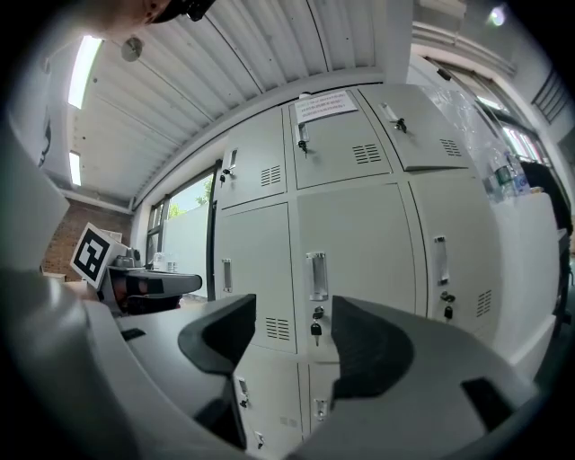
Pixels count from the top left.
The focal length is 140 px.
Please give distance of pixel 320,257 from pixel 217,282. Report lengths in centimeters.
~35.7 cm
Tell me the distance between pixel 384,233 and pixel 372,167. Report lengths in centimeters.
~17.3 cm
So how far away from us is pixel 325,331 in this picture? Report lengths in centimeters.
~26.9 cm
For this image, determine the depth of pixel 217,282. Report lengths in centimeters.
~42.0 cm
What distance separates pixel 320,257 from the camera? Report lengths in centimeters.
~31.0 cm
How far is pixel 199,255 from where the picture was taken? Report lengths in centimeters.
~159.5 cm
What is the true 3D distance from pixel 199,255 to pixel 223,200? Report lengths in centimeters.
~154.3 cm
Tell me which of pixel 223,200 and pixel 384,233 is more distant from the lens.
pixel 223,200
